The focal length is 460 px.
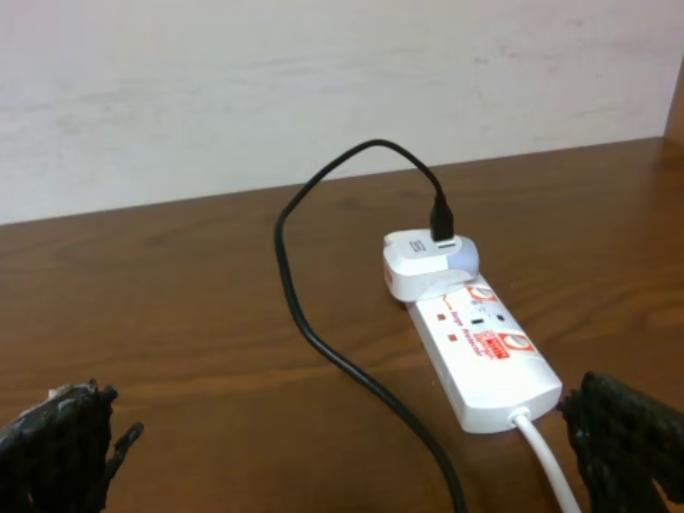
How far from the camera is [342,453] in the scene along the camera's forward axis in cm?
26.9

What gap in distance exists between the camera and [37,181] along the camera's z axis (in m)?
0.567

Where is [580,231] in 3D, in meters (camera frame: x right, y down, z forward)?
(0.234, -0.025, 0.458)

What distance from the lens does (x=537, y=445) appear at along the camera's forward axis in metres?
0.250

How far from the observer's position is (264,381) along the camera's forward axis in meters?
0.321

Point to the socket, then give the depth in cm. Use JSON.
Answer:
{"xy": [483, 342], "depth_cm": 30.2}

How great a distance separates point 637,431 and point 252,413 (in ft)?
0.847

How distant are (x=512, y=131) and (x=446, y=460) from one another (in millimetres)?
499

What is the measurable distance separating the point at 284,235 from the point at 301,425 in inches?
9.87

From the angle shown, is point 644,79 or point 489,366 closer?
point 489,366

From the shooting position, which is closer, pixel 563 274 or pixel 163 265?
pixel 563 274

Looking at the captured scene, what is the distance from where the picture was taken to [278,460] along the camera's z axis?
0.267 metres

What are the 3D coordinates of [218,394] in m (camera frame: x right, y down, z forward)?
(-0.084, 0.094, 0.314)

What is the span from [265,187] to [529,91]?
368 mm

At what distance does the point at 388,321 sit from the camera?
36.5cm

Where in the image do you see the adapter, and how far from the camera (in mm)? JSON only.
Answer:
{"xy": [428, 267], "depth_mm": 341}

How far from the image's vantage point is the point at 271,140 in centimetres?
58.8

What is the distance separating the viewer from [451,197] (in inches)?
21.55

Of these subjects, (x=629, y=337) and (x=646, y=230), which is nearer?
(x=629, y=337)
